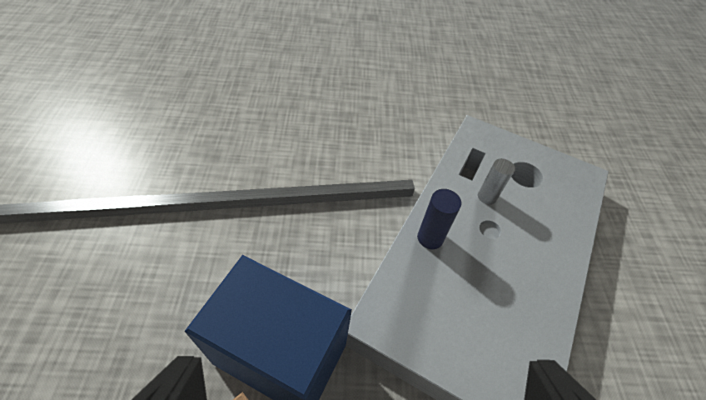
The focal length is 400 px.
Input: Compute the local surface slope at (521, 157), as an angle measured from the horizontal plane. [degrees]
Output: 0
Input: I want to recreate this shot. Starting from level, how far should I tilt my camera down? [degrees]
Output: 54
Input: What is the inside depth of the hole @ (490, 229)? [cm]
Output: 0.4
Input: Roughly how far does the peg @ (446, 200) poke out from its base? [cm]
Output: 3.8
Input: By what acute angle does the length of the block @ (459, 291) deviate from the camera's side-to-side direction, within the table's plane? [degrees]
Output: 61
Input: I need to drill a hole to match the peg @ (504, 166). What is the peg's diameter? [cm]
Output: 1.3
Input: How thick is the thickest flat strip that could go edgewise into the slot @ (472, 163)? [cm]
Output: 1.0
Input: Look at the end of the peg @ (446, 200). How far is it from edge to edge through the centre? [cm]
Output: 1.6
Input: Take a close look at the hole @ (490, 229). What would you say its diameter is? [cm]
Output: 1.4
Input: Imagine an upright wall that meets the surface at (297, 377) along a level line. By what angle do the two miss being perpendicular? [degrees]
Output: 0
